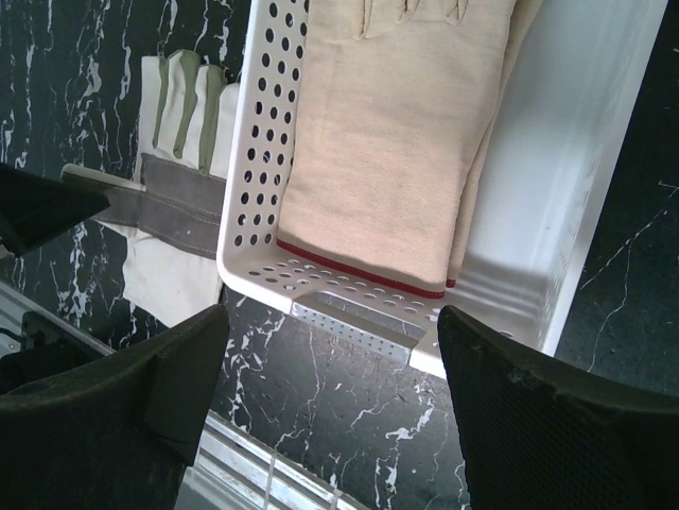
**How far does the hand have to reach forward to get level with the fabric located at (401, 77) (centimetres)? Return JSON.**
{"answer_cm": 16.7}

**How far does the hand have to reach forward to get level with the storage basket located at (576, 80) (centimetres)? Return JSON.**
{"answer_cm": 15.6}

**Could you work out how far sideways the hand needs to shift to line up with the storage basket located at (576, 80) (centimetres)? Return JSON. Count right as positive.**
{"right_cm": 14.2}

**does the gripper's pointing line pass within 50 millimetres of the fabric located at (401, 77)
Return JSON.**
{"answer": true}

